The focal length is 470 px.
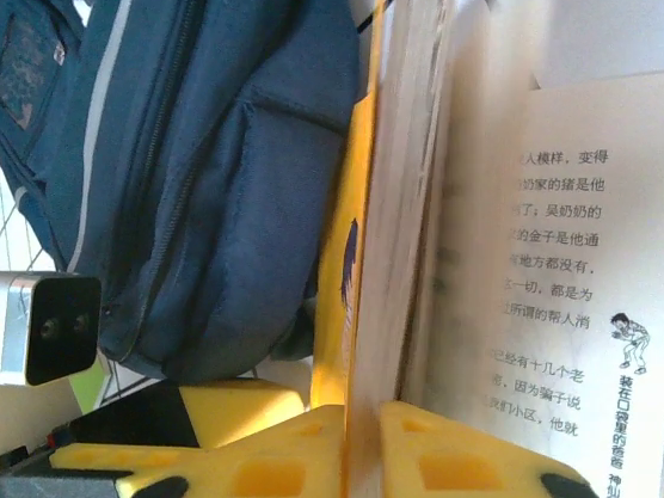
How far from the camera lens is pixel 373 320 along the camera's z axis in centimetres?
9.3

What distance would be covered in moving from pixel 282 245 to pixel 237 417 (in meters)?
0.091

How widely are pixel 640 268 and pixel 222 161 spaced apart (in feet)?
0.512

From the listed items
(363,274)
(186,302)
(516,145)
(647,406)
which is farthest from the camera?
(186,302)

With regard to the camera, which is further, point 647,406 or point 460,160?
point 460,160

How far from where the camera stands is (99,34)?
286mm

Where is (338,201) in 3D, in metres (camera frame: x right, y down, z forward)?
(0.003, -0.020, 0.202)

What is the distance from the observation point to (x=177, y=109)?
0.698 feet

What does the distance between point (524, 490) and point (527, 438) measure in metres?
0.123

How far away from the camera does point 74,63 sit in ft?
1.130

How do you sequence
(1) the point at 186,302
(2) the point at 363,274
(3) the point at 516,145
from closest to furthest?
1. (2) the point at 363,274
2. (3) the point at 516,145
3. (1) the point at 186,302

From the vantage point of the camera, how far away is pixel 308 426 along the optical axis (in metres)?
0.078

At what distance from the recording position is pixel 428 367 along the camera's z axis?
0.637 ft

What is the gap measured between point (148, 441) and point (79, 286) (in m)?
0.080

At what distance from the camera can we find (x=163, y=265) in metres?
0.210

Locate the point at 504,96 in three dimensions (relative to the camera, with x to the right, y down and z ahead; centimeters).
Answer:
(6.4, -5.7, 17.2)

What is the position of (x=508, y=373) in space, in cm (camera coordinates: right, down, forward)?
(6.5, 4.6, 17.0)

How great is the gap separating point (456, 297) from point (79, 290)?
15.8cm

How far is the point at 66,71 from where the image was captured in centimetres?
35.3

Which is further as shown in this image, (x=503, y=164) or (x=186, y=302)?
(x=186, y=302)

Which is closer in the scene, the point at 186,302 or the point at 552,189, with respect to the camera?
the point at 552,189

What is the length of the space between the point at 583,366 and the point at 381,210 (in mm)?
104

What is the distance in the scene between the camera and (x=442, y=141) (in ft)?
0.623
